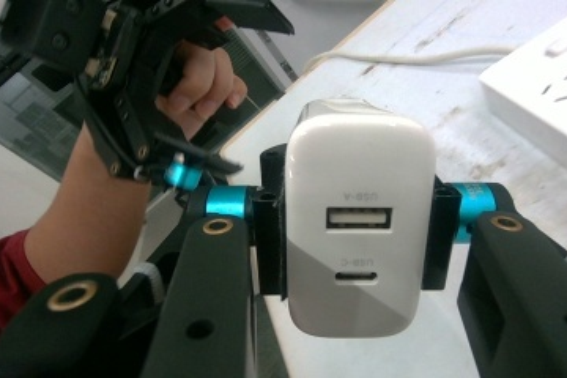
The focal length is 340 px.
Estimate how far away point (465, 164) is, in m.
0.23
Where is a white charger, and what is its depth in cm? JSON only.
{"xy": [359, 159], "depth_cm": 7.6}
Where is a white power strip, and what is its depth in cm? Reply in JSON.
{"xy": [566, 88], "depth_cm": 18.8}
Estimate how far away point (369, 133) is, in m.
0.07
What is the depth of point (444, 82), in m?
0.31
